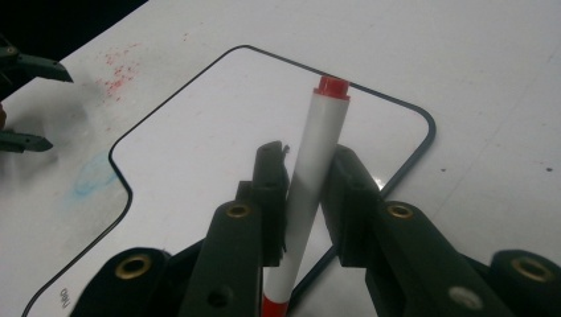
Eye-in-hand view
1. How much more distant from the viewpoint is point (331, 57) than point (270, 167) in inches? Reply in plain English.
Point (331, 57) is more remote from the camera than point (270, 167) by 5.6 in.
2. Estimate the camera's range to point (114, 122). Use inches. Reply in plain English.
Point (114, 122) lies at roughly 10.8 in from the camera.
3. How far is point (156, 156) away from point (270, 167) in inches? Reply in plain English.
The Euclidean distance from point (156, 156) to point (270, 167) measures 6.3 in.
4. ok so point (156, 156) and point (454, 123), which one is further away from the camera in this shot
Reply in plain English.
Of the two, point (156, 156) and point (454, 123), the farther is point (156, 156).
5. Of the two, point (143, 81) and point (553, 87), which is closest to the camera? Reply in plain English.
Of point (143, 81) and point (553, 87), the camera is closer to point (553, 87).
6. Give me the direct distance from point (143, 81) to point (454, 123). Use inches. Reply in plain English.
Point (143, 81) and point (454, 123) sit about 11.4 in from each other.
